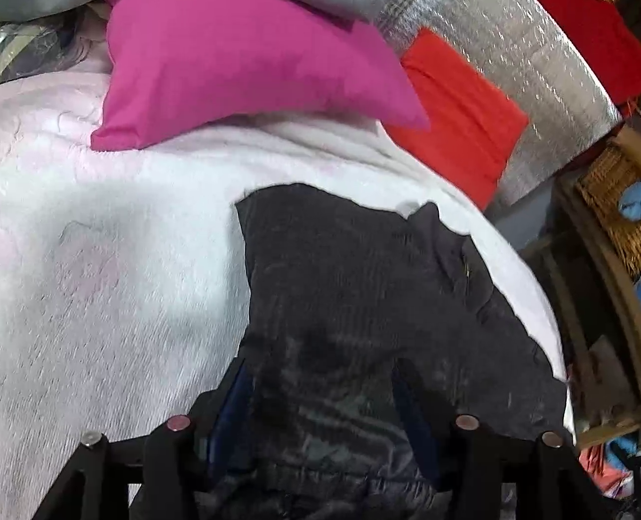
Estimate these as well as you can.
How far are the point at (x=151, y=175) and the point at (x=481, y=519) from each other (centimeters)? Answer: 26.6 centimetres
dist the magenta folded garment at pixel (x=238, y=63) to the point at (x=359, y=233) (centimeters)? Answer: 18.1 centimetres
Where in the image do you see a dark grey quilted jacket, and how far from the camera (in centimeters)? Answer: (x=360, y=303), 19.5 centimetres
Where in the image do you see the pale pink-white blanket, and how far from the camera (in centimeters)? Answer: (x=70, y=252), 14.5 centimetres
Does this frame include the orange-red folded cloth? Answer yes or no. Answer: yes
